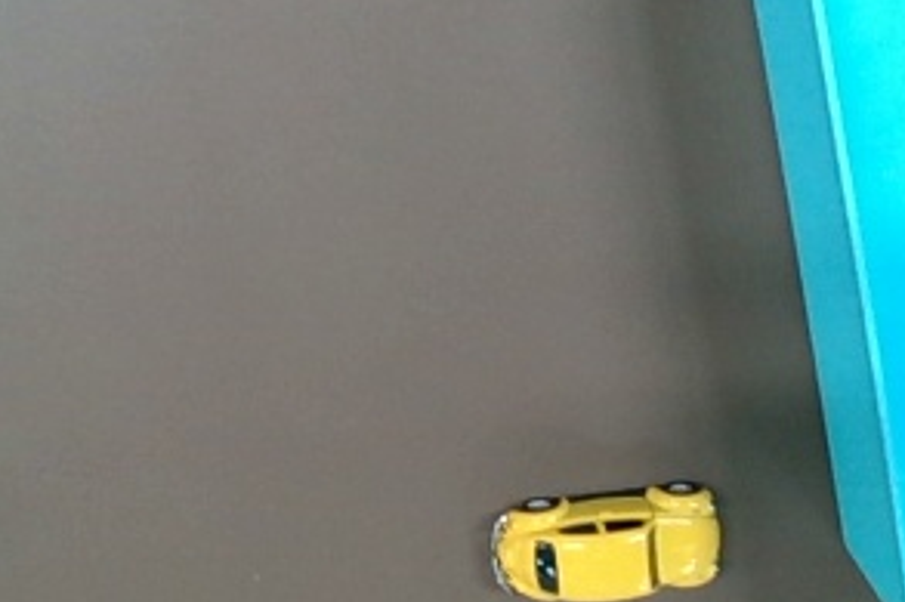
The width of the car at pixel 603,544 is 2.0 in.
Judging from the image, the car at pixel 603,544 is about 4.3 in long.
The depth of the car at pixel 603,544 is 22.0 in.
